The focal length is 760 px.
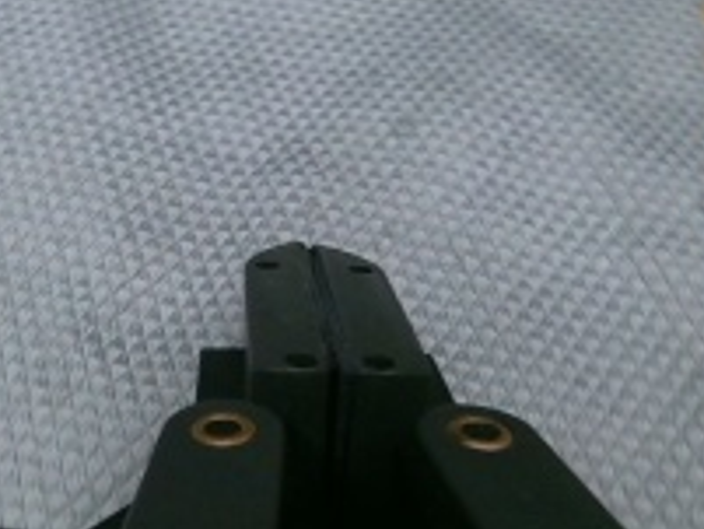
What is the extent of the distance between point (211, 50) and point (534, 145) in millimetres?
67

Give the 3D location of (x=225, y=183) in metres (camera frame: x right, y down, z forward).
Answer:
(-0.023, -0.015, 0.136)

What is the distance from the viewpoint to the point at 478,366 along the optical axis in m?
0.115

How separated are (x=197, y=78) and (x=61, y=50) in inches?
1.27

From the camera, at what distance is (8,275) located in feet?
0.415

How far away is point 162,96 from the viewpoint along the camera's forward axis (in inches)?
5.91

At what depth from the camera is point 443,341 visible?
117mm

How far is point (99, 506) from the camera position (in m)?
0.102

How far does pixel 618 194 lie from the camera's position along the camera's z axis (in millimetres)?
132

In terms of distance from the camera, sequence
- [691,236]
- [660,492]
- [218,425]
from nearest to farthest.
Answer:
1. [218,425]
2. [660,492]
3. [691,236]

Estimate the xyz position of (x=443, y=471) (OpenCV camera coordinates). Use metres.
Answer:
(0.008, 0.018, 0.067)

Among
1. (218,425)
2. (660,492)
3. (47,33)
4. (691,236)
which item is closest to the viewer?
(218,425)

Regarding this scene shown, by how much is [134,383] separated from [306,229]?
3.8 cm

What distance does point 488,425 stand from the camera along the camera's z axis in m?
0.073

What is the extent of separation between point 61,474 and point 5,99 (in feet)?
0.282

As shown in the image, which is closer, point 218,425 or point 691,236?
point 218,425

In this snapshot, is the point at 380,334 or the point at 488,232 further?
the point at 488,232

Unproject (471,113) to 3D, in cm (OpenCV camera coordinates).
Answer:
(2.1, -2.8, 14.5)

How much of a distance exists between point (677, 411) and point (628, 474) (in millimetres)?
11

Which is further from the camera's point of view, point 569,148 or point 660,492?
point 569,148

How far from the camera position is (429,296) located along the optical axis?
0.121 meters

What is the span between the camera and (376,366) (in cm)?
7.8

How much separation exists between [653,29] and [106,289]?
0.394ft
